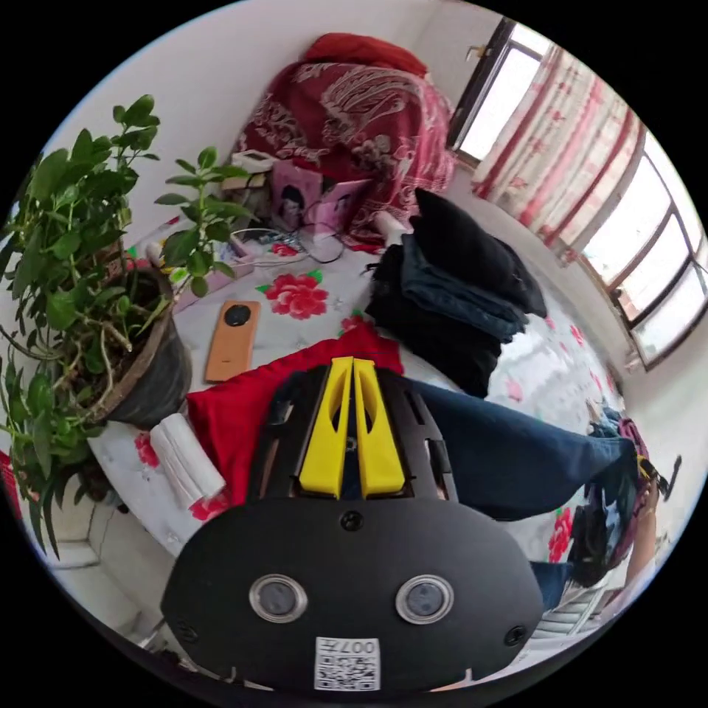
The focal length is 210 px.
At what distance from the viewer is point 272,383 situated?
34.4 cm

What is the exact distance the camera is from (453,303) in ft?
1.32

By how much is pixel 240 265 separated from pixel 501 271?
0.58 meters

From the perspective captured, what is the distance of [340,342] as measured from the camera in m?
0.41

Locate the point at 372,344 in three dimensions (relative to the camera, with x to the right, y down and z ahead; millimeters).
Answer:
(32, -29, 422)

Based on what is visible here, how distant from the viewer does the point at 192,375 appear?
1.073ft

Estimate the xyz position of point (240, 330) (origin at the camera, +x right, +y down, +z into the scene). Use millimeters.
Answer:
(-237, -60, 387)

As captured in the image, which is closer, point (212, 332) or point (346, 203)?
point (212, 332)

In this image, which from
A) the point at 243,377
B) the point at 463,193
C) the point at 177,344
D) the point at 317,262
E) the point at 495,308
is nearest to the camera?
the point at 177,344

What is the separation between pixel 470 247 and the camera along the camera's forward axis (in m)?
0.34

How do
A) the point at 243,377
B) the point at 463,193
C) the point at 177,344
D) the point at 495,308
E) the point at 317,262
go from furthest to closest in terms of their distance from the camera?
1. the point at 463,193
2. the point at 317,262
3. the point at 495,308
4. the point at 243,377
5. the point at 177,344

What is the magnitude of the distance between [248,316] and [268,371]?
0.475ft

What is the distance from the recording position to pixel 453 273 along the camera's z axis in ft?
1.28

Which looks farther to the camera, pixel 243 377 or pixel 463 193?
pixel 463 193

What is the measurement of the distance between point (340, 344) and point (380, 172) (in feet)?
1.92

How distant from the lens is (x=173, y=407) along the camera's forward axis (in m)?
0.26

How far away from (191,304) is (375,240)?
59.8 centimetres

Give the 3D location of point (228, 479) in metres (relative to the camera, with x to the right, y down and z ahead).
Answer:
(-0.194, 0.183, 0.250)

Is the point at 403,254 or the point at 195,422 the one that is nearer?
the point at 195,422

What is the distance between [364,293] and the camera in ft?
1.77

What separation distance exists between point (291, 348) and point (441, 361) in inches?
13.47

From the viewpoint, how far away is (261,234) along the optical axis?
550 mm

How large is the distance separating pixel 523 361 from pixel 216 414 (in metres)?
0.92
